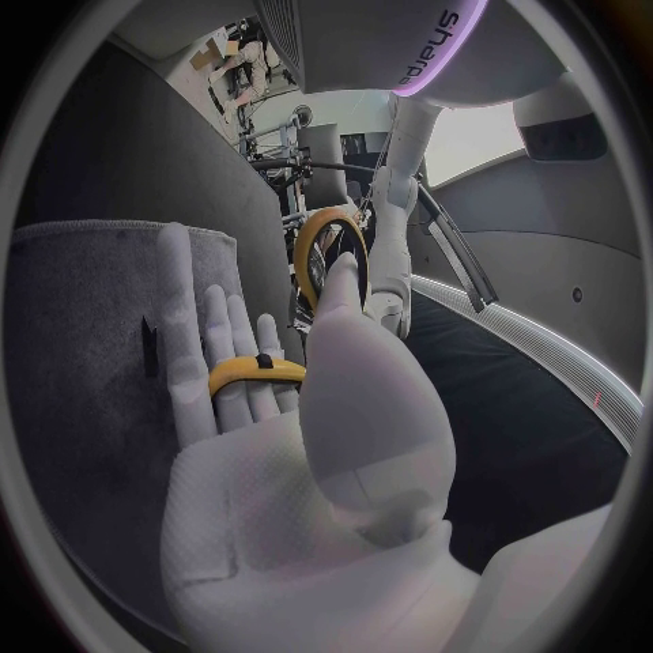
Euclidean distance the spot at 418,252 to the spot at 163,403 (inches): 123.7
viewer distance to the spot at 234,163 (inches): 11.3
estimated 3D distance, the spot at 452,309 to the spot at 180,166 (inches): 103.9
which nearer the spot at 448,332 vs the spot at 169,423: spot at 169,423
